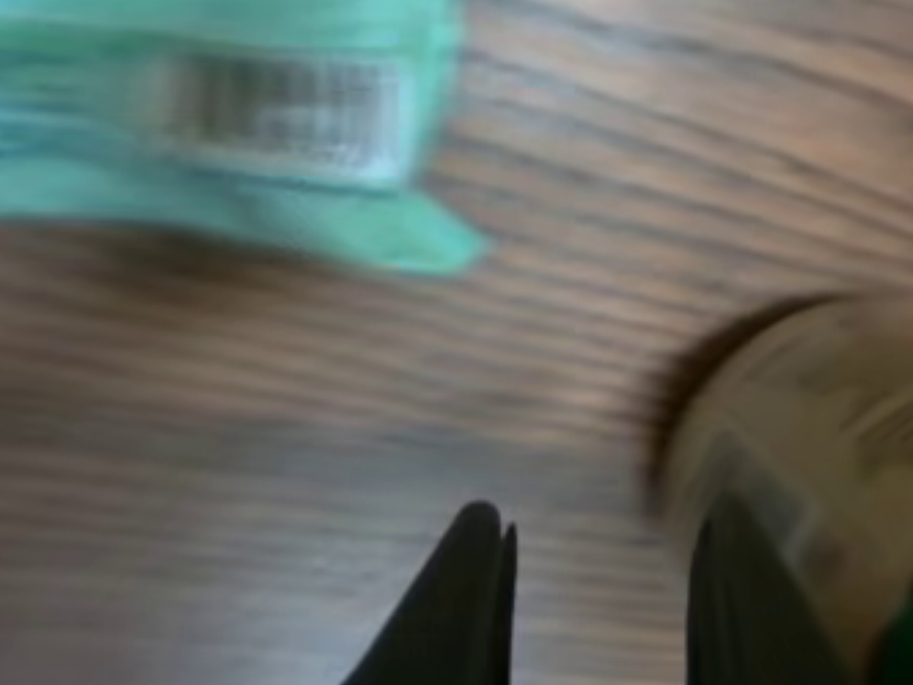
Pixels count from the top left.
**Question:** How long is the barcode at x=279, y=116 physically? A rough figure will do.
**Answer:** My estimate is 3 cm.

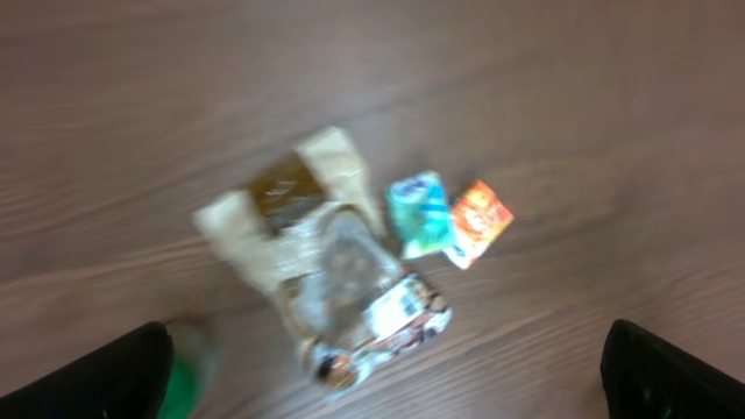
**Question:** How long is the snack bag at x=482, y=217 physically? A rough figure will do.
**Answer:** My estimate is 8 cm.

